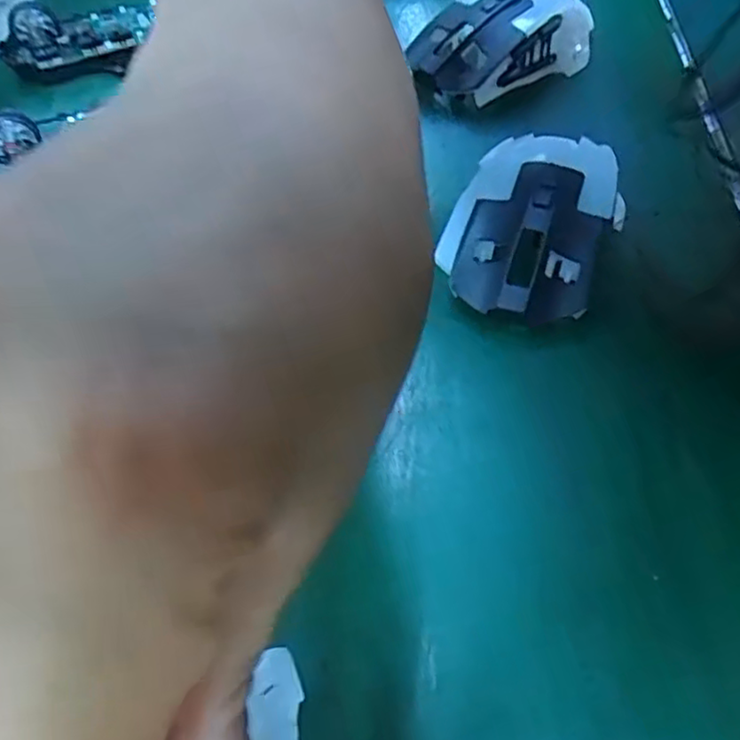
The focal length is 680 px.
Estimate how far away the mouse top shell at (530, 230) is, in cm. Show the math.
Edges: (530, 133), (530, 325)
Actual size ≈ 7.9 cm
Size in the image = 325 − 133 = 192 px
Depth = focal length × actual size / size in the image = 680 × 7.9 / 192 = 28.0 cm
